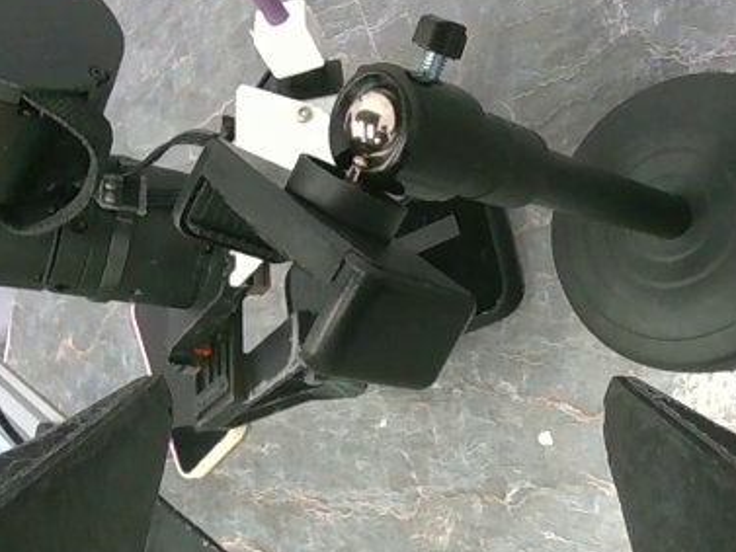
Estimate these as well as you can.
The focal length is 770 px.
Could you estimate how far the spot at (321, 88) is from the camera?
(A) 25.5 centimeters
(B) 13.7 centimeters
(C) 47.7 centimeters
(D) 7.3 centimeters
(A)
Could you estimate how far the spot at (369, 34) is from the camera?
(A) 15.2 centimeters
(B) 43.2 centimeters
(C) 25.6 centimeters
(B)
Could you estimate how far the spot at (18, 439) is from the camera?
(A) 26.1 centimeters
(B) 71.8 centimeters
(C) 43.3 centimeters
(B)
Could you estimate how far the spot at (287, 41) is from the camera?
(A) 25.0 centimeters
(B) 41.9 centimeters
(A)
Could you estimate how far the spot at (291, 398) is from the camera?
(A) 52.7 centimeters
(B) 23.7 centimeters
(C) 15.9 centimeters
(D) 35.3 centimeters
(D)
Could you estimate how far the spot at (125, 424) is from the camera?
(A) 22.6 centimeters
(B) 7.2 centimeters
(C) 12.7 centimeters
(D) 4.1 centimeters
(C)
Depth reading at the spot at (147, 67)?
(A) 62.4 centimeters
(B) 122.4 centimeters
(A)
